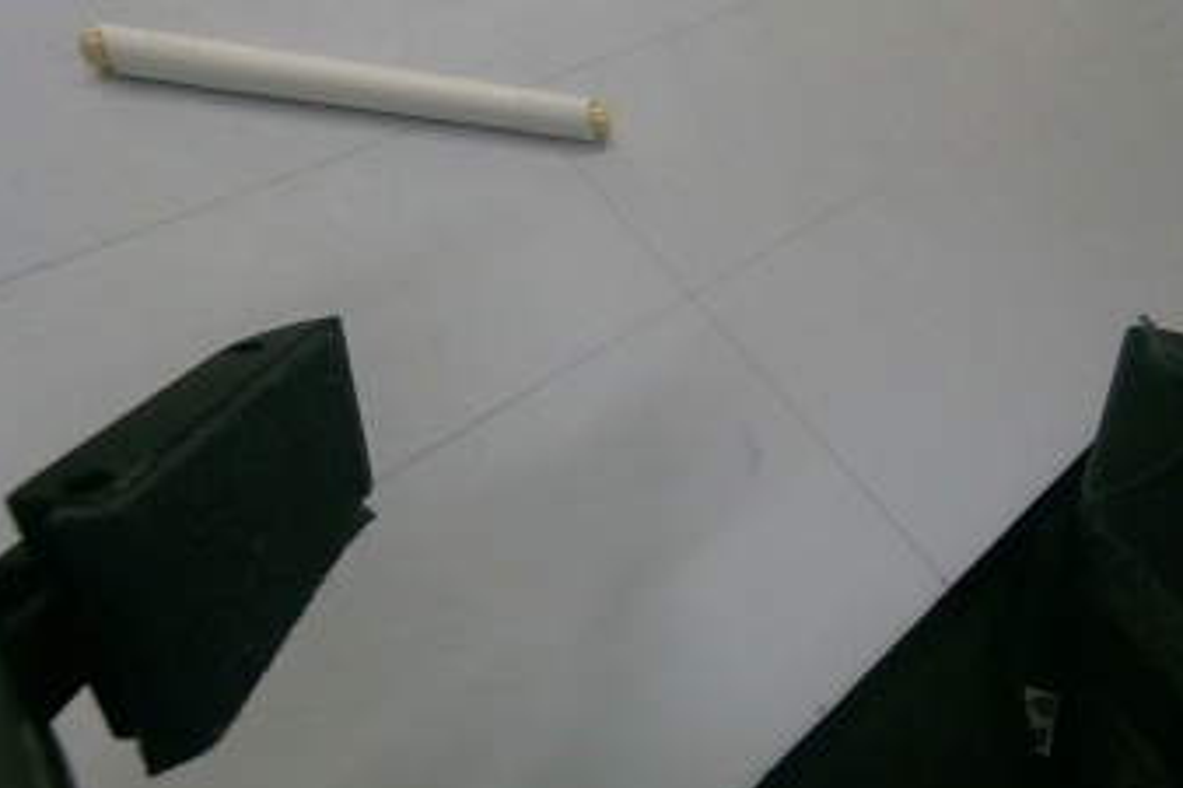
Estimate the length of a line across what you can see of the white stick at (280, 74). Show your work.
Actual size ≈ 14.6 cm
Endpoints: (81, 46), (611, 121)
Apparent size = √((611 − 81)² + (121 − 46)²) = 535 px
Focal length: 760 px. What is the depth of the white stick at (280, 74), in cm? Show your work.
Distance from the camera = focal length × actual size / apparent size = 760 × 14.6 / 535 = 20.7 cm
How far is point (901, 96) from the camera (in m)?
0.287
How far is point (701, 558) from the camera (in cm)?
18.9
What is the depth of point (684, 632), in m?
0.180
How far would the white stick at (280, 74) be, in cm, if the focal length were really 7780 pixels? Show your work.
Distance from the camera = focal length × actual size / apparent size = 7780 × 14.6 / 535 = 212.3 cm
